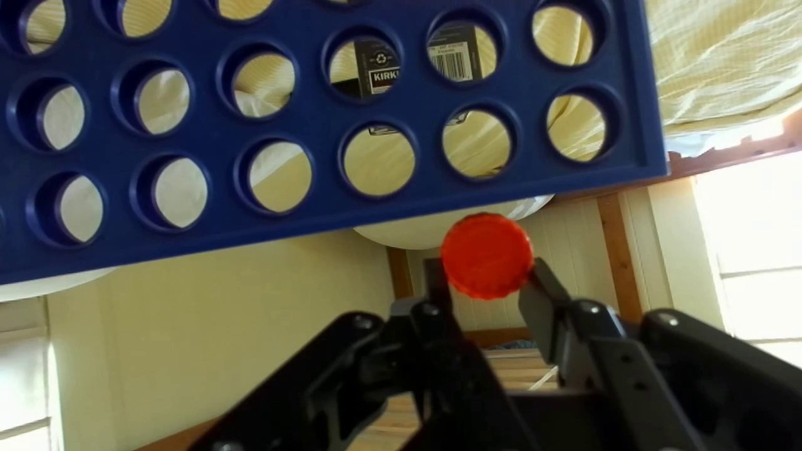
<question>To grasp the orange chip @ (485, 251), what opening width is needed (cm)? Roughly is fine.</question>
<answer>3 cm</answer>
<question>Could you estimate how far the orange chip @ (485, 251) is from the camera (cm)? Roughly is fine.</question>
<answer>15 cm</answer>
